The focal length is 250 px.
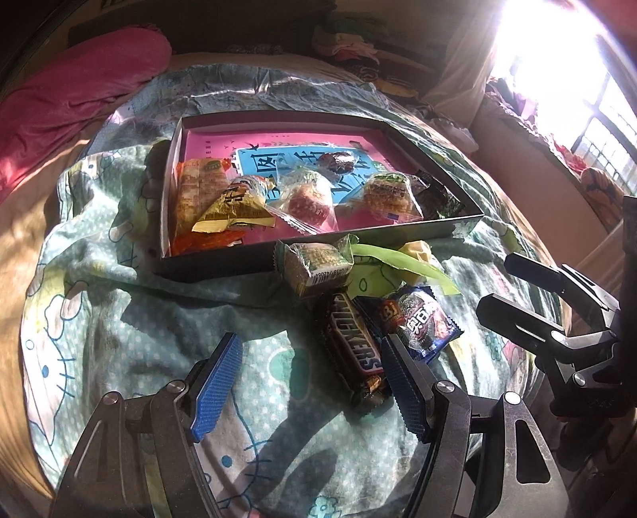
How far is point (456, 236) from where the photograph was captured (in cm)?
23.1

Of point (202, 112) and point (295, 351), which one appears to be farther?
point (202, 112)

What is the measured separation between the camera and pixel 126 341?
0.325ft

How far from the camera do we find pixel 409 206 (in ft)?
0.62

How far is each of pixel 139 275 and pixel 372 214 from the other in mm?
180

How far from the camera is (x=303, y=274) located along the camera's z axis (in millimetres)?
126

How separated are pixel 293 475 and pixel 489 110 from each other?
2.09 meters

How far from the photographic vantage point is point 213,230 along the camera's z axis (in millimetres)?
109

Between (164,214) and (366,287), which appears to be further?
(366,287)

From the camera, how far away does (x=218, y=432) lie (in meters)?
0.10

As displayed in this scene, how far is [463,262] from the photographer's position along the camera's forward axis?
0.22 m

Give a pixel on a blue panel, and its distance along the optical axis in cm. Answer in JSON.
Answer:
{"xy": [280, 151], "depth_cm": 25.5}

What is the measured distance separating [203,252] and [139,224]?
91mm

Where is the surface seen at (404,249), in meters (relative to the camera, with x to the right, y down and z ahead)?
(0.066, -0.017, 0.169)

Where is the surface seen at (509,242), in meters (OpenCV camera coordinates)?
(0.291, -0.045, 0.278)

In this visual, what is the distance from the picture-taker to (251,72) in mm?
423

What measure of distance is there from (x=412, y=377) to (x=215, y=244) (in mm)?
131
